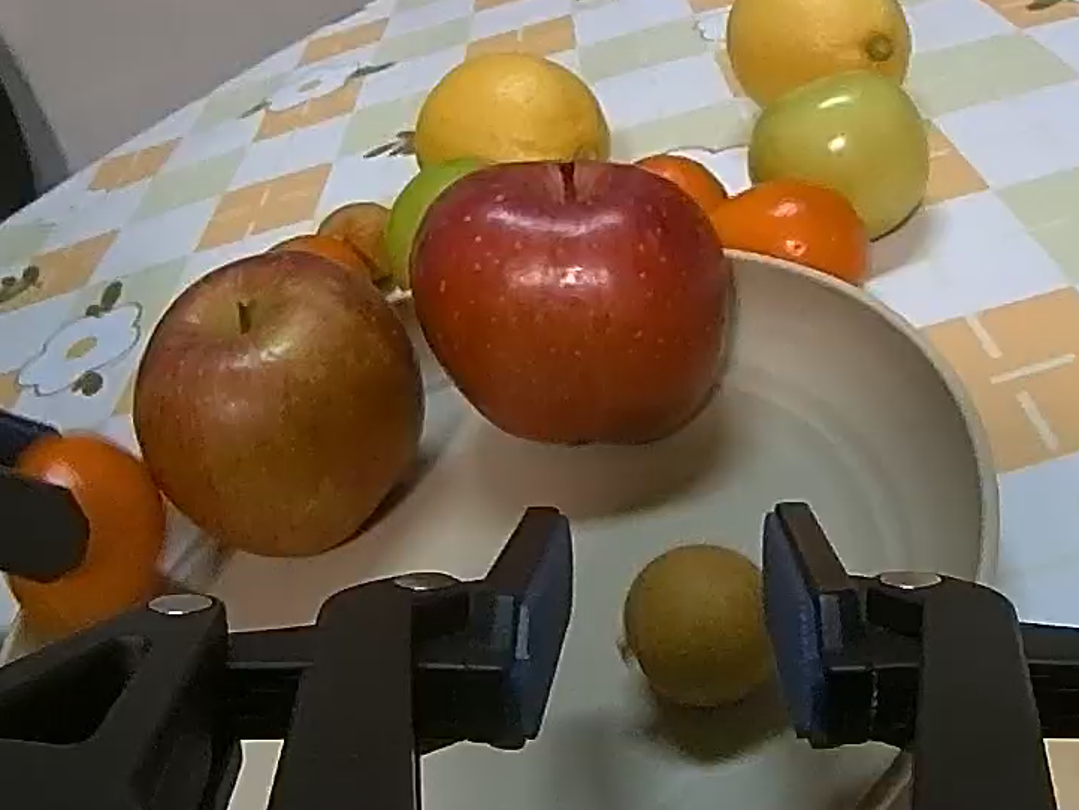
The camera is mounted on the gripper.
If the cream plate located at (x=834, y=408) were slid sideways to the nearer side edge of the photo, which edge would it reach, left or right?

Right.

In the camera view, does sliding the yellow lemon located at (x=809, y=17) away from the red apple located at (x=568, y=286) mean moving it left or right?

Right.

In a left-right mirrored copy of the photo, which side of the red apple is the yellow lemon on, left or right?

Left.

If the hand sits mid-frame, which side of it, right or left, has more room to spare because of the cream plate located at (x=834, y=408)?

Left.

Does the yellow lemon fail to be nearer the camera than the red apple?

Yes.

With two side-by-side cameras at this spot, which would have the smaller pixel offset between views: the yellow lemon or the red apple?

The yellow lemon.

